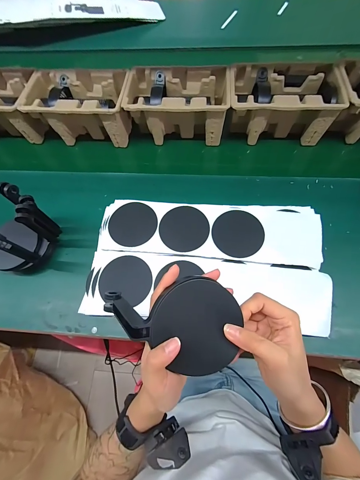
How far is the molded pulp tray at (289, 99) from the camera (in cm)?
51.8
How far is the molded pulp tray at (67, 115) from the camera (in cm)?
54.4
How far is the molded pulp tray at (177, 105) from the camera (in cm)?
52.9
